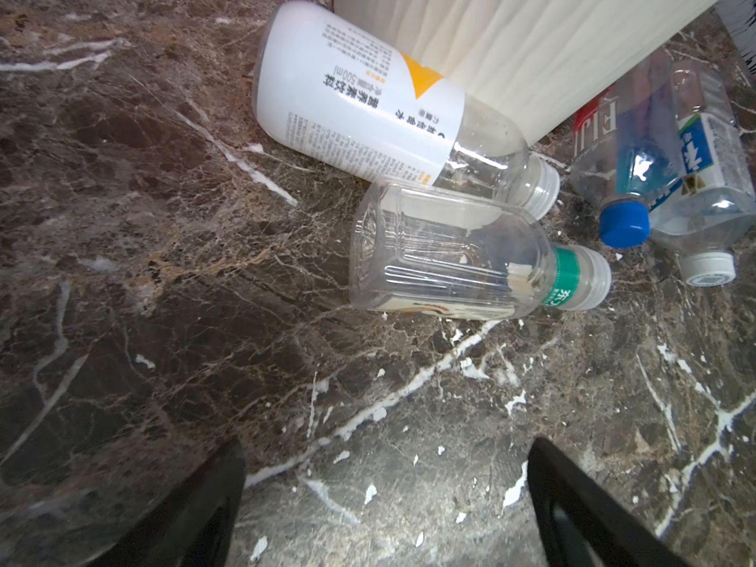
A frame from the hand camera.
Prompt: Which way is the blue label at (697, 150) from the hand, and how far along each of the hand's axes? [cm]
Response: 26.6 cm right, then 5.4 cm up, then 21.6 cm forward

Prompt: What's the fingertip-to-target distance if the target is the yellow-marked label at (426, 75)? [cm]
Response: about 16.6 cm

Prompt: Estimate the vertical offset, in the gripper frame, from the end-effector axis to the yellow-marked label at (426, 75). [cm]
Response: 9.9 cm up

